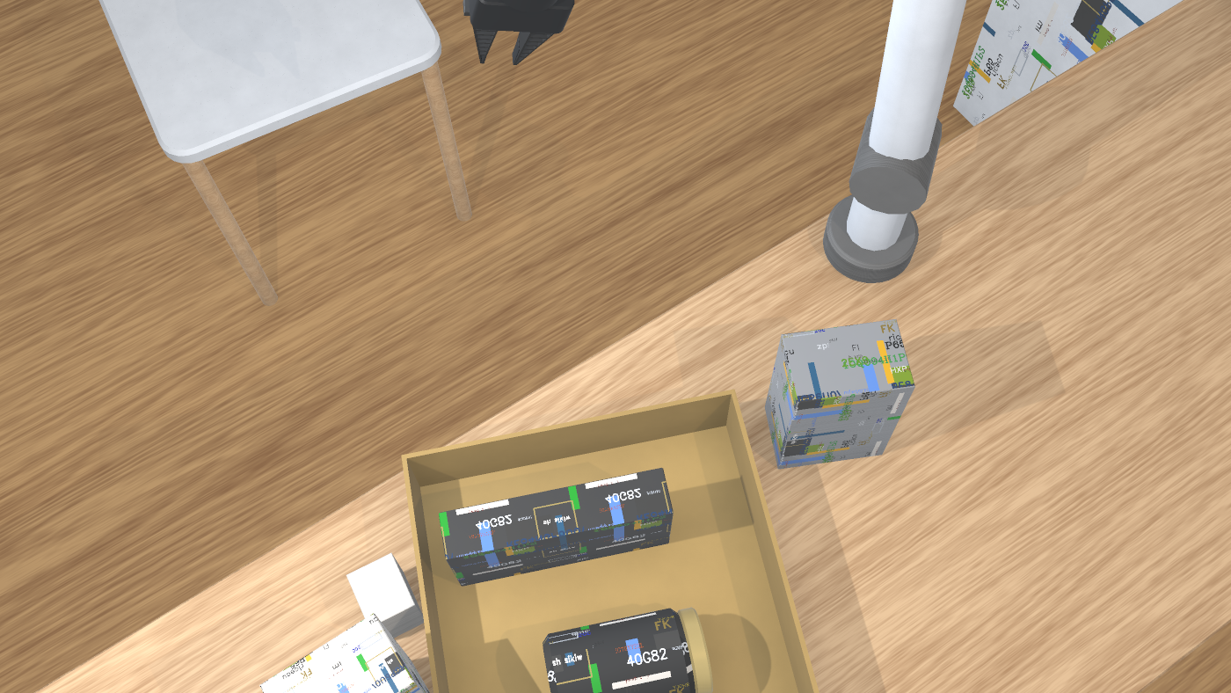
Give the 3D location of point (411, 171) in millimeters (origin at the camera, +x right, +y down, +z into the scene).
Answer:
(-385, -329, 2257)

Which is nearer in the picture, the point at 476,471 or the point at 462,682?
the point at 462,682

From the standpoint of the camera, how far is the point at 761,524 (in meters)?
1.041

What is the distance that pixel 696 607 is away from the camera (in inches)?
41.56

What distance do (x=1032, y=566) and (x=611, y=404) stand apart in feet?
1.342

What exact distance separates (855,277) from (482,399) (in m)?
0.980

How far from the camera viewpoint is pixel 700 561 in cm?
107.4

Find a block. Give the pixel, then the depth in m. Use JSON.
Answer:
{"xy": [386, 594], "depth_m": 1.009}

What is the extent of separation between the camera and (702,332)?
1181mm

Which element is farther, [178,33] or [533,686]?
[178,33]

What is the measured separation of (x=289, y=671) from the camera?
2.876ft

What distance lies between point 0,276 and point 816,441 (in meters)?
1.713

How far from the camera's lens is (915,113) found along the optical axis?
3.245ft

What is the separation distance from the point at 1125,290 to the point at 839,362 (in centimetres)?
38.6

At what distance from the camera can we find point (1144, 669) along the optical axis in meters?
1.027

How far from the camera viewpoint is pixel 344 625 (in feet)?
3.467

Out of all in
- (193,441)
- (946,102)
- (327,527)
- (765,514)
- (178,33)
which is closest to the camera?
(765,514)

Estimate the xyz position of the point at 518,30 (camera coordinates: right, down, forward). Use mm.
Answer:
(-85, -276, 1048)
